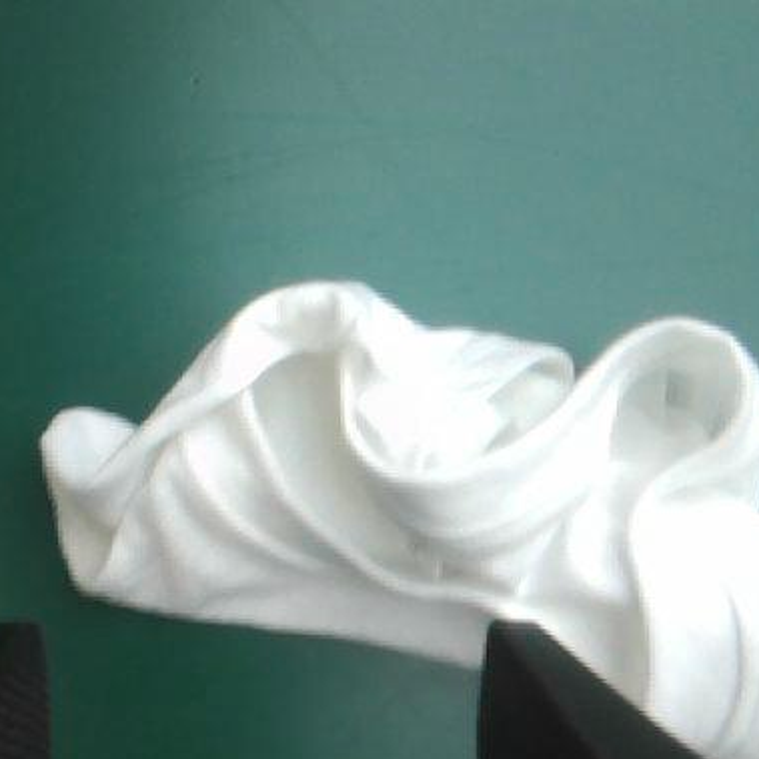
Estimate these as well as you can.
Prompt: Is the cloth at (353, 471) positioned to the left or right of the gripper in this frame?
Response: The answer is right.

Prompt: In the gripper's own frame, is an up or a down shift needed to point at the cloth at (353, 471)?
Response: Move the gripper down.

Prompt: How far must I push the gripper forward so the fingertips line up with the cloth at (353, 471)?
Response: Approximately 139 mm.

